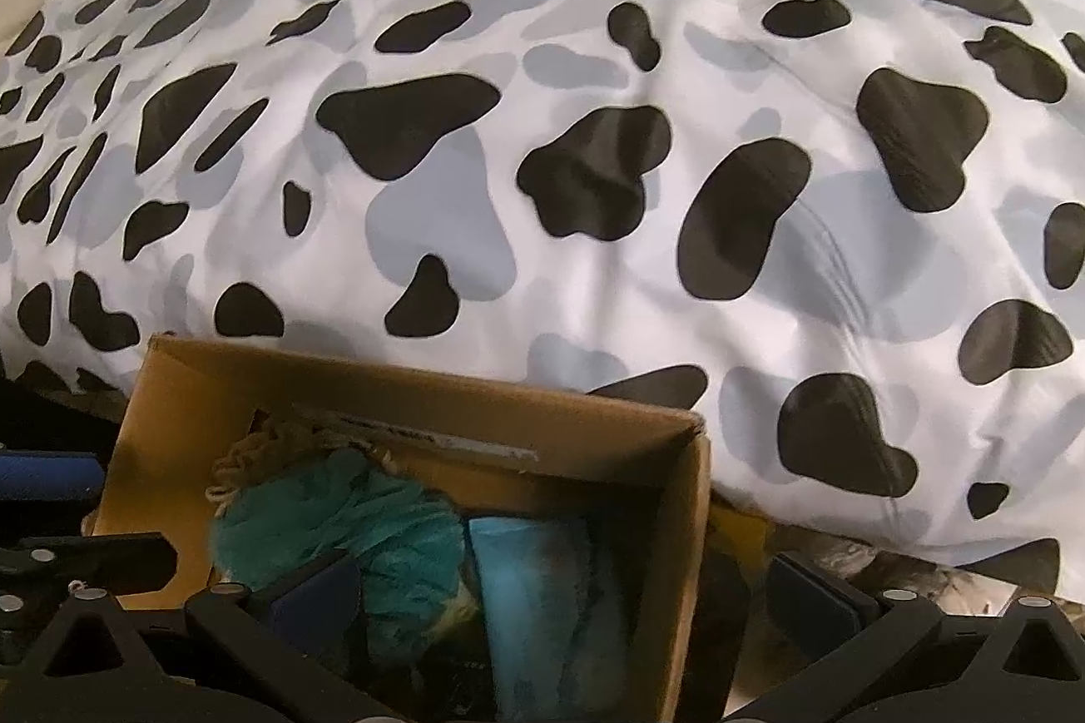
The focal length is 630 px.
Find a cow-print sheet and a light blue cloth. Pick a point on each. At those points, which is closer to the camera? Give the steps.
Cow-print sheet: at (886, 194), depth ≈ 23.2 cm
Light blue cloth: at (553, 614), depth ≈ 27.0 cm
Comparison: 23.2 < 27.0
Closer to the camera: cow-print sheet
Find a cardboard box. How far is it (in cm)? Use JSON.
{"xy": [507, 449], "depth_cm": 26.2}
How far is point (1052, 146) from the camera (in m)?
0.23
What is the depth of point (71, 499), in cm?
18.8
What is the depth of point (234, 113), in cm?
31.6
